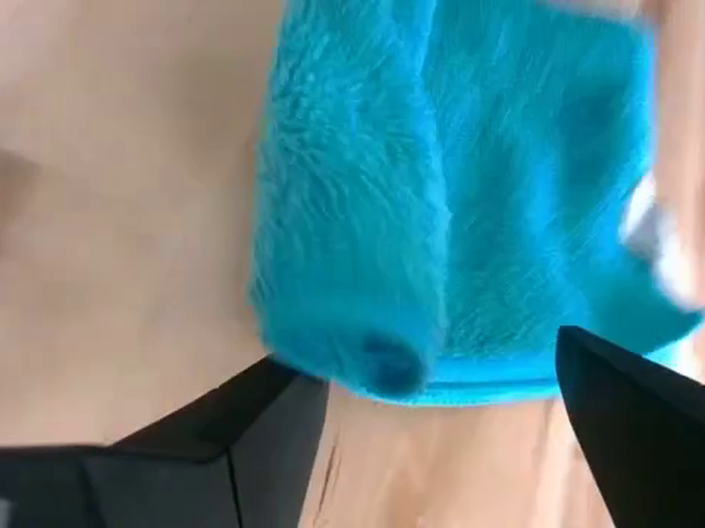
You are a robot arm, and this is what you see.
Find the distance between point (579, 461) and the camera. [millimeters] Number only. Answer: 138
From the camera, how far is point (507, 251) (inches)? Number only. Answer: 5.8
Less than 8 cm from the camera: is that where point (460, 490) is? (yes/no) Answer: No
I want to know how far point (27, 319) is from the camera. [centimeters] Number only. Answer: 11.1
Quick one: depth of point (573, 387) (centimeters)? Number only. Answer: 9.2
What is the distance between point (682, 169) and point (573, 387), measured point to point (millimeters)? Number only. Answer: 149
